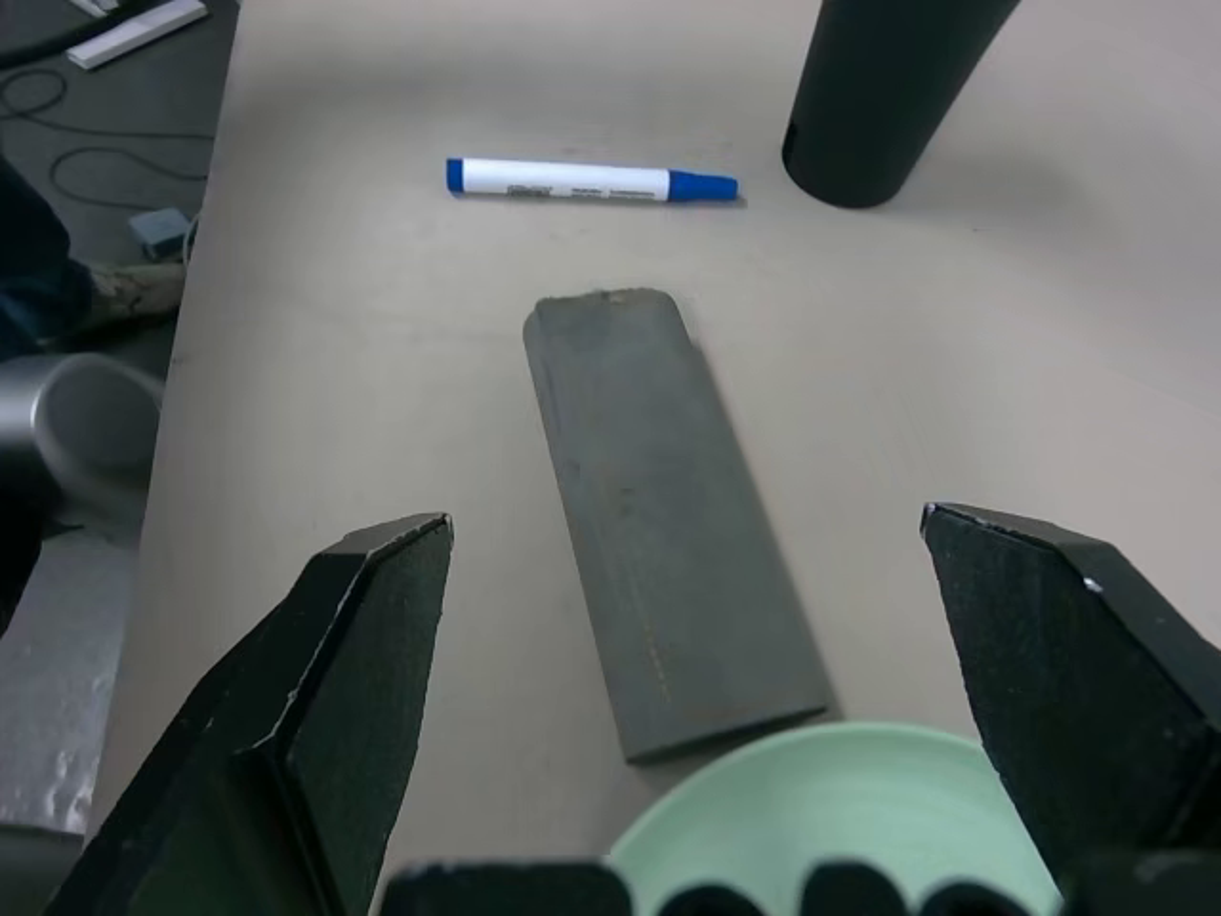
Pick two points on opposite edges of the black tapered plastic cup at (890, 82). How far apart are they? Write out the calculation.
True size ≈ 6.0 cm
Opposite edges: (814, 34), (943, 116)
Size in the image = √((943 - 814)² + (116 - 34)²) = 153 px
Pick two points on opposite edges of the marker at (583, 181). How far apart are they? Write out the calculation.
True size ≈ 11.9 cm
Opposite edges: (446, 175), (736, 188)
Size in the image = √((736 - 446)² + (188 - 175)²) = 290 px
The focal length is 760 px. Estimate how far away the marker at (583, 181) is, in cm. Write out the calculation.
Distance = focal length × true size / size in the image = 760 × 11.9 / 290 = 31.2 cm
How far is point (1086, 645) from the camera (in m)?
0.071
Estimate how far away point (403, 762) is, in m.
0.085
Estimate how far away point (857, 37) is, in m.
0.268
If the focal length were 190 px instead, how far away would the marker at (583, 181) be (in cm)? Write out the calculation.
Distance = focal length × true size / size in the image = 190 × 11.9 / 290 = 7.8 cm
